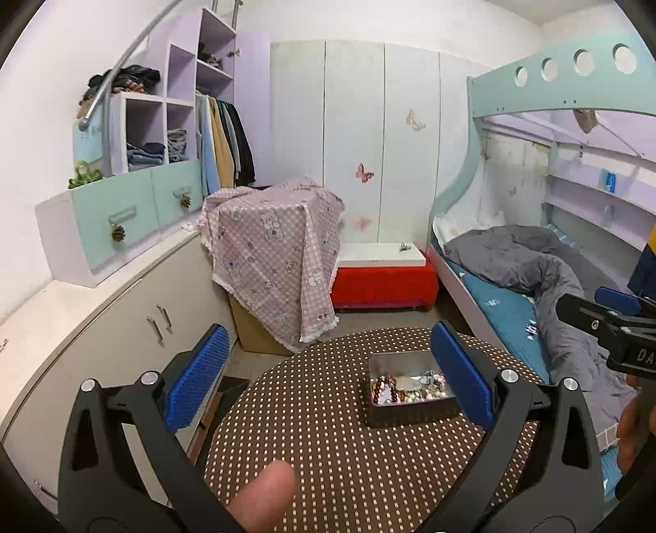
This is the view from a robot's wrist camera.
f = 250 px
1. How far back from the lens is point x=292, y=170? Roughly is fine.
5 ft
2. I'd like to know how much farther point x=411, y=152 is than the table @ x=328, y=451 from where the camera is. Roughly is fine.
4 ft
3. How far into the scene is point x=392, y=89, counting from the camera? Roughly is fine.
5 ft
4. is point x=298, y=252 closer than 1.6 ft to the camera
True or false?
false
